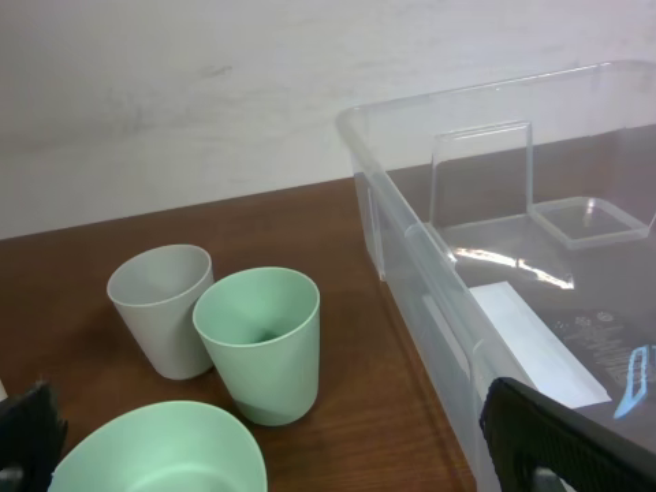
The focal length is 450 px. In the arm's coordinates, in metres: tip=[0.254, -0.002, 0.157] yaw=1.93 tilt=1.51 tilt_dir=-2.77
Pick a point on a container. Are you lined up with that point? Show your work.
Container: pixel (536, 176)
Spot straight below the gripper: below the image
Error right in the image ≈ 0.243 m
Error up in the image ≈ 0.351 m
Image right, in the arm's axes = (cos(yaw), sin(yaw)) = (cos(1.93), sin(1.93)) = (-0.352, 0.936)
Image up, in the arm's axes = (-sin(yaw), cos(yaw)) = (-0.936, -0.352)
Move = error right * image right + error up * image up = 0.243 * (-0.352, 0.936) + 0.351 * (-0.936, -0.352) = (-0.414, 0.104) m
Goal = tip + move = (0.254, -0.002) + (-0.414, 0.104) = (-0.160, 0.102) m
Distance to move = sqrt((-0.414)^2 + 0.104^2) = 0.427 m
Lined up (within 0.02 m)? 0.427 >= 0.02, so no
